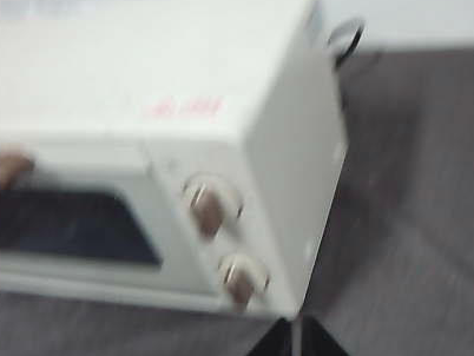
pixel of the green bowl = Not in the image
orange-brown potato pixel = No orange-brown potato in this image
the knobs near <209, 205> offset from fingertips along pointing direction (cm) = 18.2
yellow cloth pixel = Not in frame
